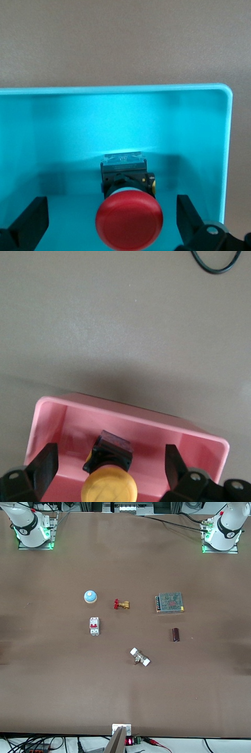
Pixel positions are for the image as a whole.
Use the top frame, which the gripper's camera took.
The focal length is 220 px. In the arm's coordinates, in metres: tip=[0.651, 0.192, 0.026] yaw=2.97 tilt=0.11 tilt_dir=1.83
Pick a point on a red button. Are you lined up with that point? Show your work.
Red button: pixel (129, 220)
Going straight down, the gripper lands at: (113, 200)
Offset right in the picture ≈ 0.011 m
Offset up in the picture ≈ 0.014 m (measured in the arm's xy plane; from this camera angle, the point appears below the landing spot)
Picture right, in the arm's axes = (cos(yaw), sin(yaw)) = (cos(2.97), sin(2.97)) = (-0.985, 0.171)
Picture up, in the arm's axes = (-sin(yaw), cos(yaw)) = (-0.171, -0.985)
Move = offset right × picture right + offset up × picture up = 0.011 × (-0.985, 0.171) + 0.014 × (-0.171, -0.985) = (-0.013, -0.012) m
New position = tip + move = (0.651, 0.192) + (-0.013, -0.012) = (0.638, 0.180) m
Distance to move = √((-0.013)² + (-0.012)²) = 0.018 m
Lined up (within 0.02 m)? 0.018 < 0.02, so yes
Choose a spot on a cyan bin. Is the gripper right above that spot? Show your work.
Cyan bin: pixel (25, 133)
Going straight down, the gripper lands at: (113, 200)
Offset right in the picture ≈ -0.069 m
Offset up in the picture ≈ 0.048 m
Picture right, in the arm's axes = (cos(yaw), sin(yaw)) = (cos(2.97), sin(2.97)) = (-0.985, 0.171)
Picture up, in the arm's axes = (-sin(yaw), cos(yaw)) = (-0.171, -0.985)
Move = offset right × picture right + offset up × picture up = -0.069 × (-0.985, 0.171) + 0.048 × (-0.171, -0.985) = (0.060, -0.059) m
New position = tip + move = (0.651, 0.192) + (0.060, -0.059) = (0.711, 0.133) m
Distance to move = √(0.060² + (-0.059)²) = 0.084 m
Lined up (within 0.02 m)? 0.084 ≥ 0.02, so no
